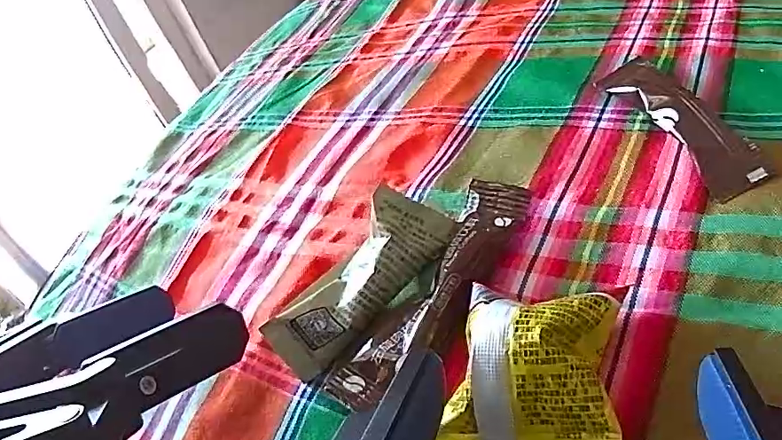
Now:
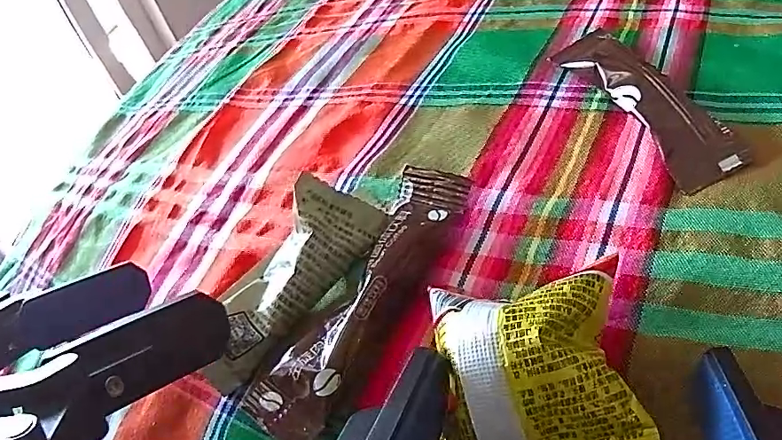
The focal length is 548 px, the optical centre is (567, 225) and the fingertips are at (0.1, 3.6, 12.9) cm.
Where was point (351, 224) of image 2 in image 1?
[423, 231]
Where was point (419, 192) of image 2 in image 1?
[485, 202]
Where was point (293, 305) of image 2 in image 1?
[372, 300]
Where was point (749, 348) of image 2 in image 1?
[774, 330]
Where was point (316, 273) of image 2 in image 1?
[394, 273]
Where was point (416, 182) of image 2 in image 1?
[482, 193]
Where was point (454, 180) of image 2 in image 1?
[516, 191]
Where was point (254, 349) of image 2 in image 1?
[335, 340]
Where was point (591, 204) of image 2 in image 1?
[637, 212]
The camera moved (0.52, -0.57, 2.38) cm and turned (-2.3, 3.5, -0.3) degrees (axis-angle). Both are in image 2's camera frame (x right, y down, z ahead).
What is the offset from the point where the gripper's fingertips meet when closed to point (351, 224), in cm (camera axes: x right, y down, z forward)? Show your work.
Same point in image 1: (423, 231)
Lens distortion: too large to triangulate
Depth by eye ≈ 15.8 cm
Right of the camera ≈ -6.6 cm
Down from the camera ≈ 0.0 cm
From the fingertips = (right, down, depth) - fingertips = (-6.6, 0.0, 15.8) - (0.1, 3.6, 12.9) = (-6.7, -3.6, 2.9) cm
Between the fingers? no
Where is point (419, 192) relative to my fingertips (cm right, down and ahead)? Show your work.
Same point in image 1: (485, 202)
Lens distortion: too large to triangulate
Depth by eye ≈ 16.5 cm
Right of the camera = (x - centre x) · depth / focal length = (419 - 567) · 16.5 / 548 = -4.5 cm
Down from the camera = (y - centre y) · depth / focal length = (192 - 225) · 16.5 / 548 = -1.0 cm
From the fingertips = (right, down, depth) - fingertips = (-4.5, -1.0, 16.5) - (0.1, 3.6, 12.9) = (-4.6, -4.6, 3.6) cm
Between the fingers? no
